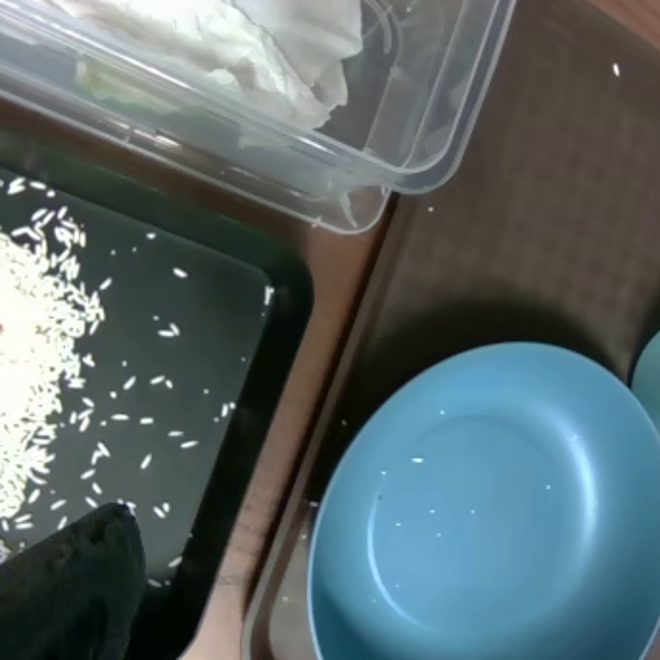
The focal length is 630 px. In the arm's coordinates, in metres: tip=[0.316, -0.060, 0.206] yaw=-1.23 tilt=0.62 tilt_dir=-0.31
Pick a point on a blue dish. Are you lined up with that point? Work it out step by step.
Blue dish: at (488, 547)
Going straight down, the gripper lands at: (219, 396)
Offset right in the picture ≈ 0.141 m
Offset up in the picture ≈ -0.085 m
Picture right, in the arm's axes = (cos(yaw), sin(yaw)) = (cos(-1.23), sin(-1.23)) = (0.334, -0.942)
Picture up, in the arm's axes = (-sin(yaw), cos(yaw)) = (0.942, 0.334)
Move = offset right * picture right + offset up * picture up = 0.141 * (0.334, -0.942) + (-0.085) * (0.942, 0.334) = (-0.033, -0.161) m
New position = tip + move = (0.316, -0.060) + (-0.033, -0.161) = (0.283, -0.221) m
Length of the move = sqrt((-0.033)^2 + (-0.161)^2) = 0.164 m
Lined up (within 0.02 m)? 0.164 >= 0.02, so no
